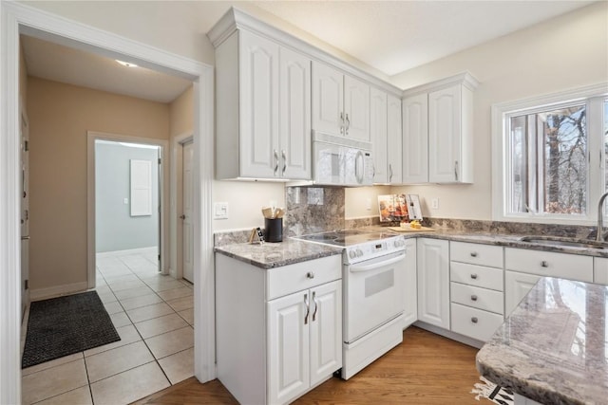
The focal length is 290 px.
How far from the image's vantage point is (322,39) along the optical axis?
9.33 feet

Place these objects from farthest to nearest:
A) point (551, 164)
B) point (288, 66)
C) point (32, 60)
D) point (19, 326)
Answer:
point (32, 60), point (551, 164), point (288, 66), point (19, 326)

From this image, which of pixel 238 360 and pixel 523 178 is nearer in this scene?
pixel 238 360

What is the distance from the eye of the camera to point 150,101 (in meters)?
4.39

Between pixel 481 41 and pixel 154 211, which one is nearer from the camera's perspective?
pixel 481 41

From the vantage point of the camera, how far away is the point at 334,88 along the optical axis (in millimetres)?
2430

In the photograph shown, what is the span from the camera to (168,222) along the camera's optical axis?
4.62 metres

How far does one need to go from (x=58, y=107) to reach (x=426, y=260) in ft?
15.4

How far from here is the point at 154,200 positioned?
22.9 ft

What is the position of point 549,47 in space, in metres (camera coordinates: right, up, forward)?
(2.12, 1.34, 2.53)

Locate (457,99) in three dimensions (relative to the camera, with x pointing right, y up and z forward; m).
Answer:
(1.46, 0.99, 2.79)

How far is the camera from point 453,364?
223 cm

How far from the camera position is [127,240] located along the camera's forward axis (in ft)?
21.4

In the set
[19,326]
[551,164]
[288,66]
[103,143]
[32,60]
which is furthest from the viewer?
[103,143]

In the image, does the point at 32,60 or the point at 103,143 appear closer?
the point at 32,60

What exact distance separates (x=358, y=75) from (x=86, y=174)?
3.73 metres

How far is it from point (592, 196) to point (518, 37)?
61.0 inches

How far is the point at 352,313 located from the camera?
2.04 metres

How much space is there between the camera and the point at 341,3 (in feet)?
7.54

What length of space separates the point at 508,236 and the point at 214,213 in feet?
8.07

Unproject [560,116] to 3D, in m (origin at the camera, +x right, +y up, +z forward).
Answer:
(2.27, 0.77, 2.60)

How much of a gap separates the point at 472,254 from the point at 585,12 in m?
2.14

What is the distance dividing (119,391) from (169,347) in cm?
55
